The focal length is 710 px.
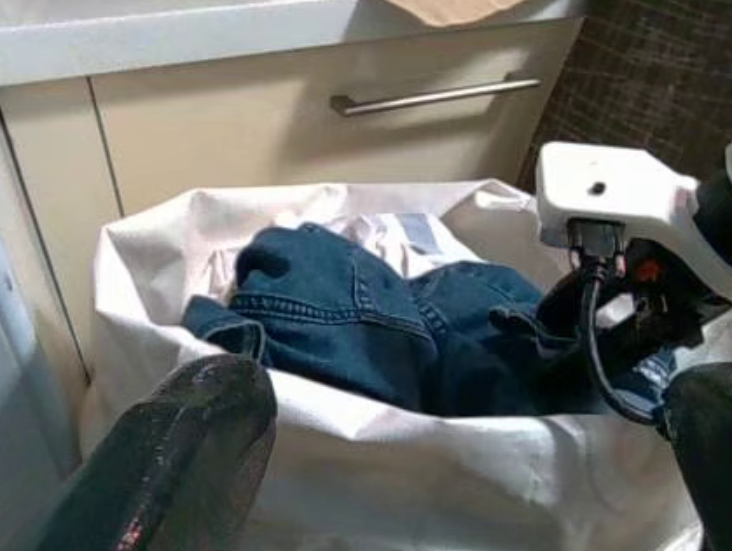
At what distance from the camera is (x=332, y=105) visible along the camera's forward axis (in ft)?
1.981

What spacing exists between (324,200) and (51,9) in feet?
0.731

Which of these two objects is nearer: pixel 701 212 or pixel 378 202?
pixel 701 212

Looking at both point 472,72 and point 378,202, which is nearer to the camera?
point 378,202

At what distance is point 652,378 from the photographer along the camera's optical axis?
34.5 centimetres

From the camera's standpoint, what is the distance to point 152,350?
0.300m

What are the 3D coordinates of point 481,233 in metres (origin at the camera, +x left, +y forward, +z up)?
(-0.094, 0.573, 0.033)

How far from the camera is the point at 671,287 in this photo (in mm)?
300

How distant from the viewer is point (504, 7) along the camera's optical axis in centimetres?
59.4

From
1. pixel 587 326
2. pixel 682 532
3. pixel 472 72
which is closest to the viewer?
pixel 587 326

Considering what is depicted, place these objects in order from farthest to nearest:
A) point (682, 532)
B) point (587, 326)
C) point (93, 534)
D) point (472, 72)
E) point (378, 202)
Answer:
1. point (472, 72)
2. point (378, 202)
3. point (682, 532)
4. point (587, 326)
5. point (93, 534)

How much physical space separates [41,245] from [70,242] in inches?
0.84

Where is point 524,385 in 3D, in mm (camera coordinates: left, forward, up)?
(-79, 343, -55)

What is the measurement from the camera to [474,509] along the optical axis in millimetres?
290

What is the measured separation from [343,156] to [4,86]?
265 mm

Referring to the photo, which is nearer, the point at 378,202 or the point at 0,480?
the point at 0,480

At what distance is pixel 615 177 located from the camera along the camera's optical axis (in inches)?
11.68

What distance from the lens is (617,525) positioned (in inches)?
12.08

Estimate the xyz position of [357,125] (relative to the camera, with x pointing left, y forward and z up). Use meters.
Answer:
(0.007, 0.627, 0.130)

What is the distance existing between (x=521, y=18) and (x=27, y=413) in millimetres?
513

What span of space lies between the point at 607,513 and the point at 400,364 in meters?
0.121

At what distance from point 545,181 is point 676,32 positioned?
0.359 meters

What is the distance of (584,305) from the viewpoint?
27.7 centimetres
